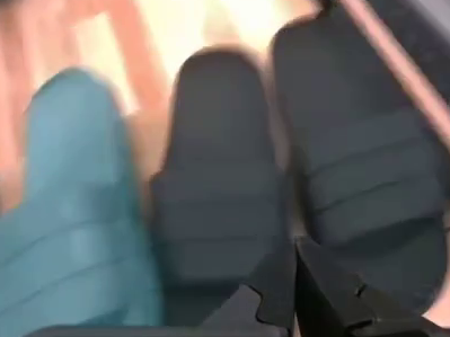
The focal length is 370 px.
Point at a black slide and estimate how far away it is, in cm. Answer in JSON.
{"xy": [365, 156], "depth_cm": 23.2}
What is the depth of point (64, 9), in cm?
46.1
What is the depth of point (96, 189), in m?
0.232
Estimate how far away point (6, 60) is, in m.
0.434
